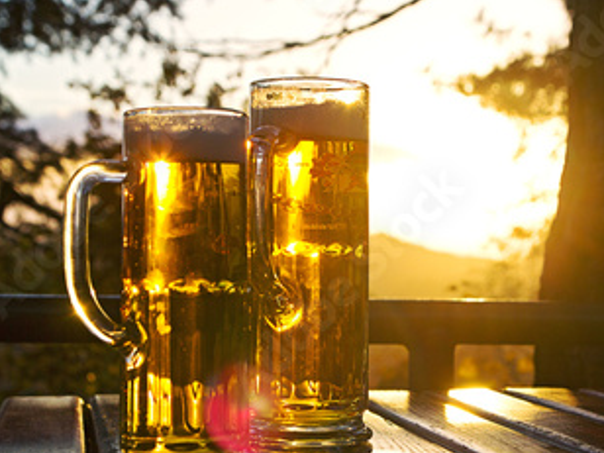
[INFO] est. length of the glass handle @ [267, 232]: 10.8 cm
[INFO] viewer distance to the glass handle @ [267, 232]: 82.2 cm
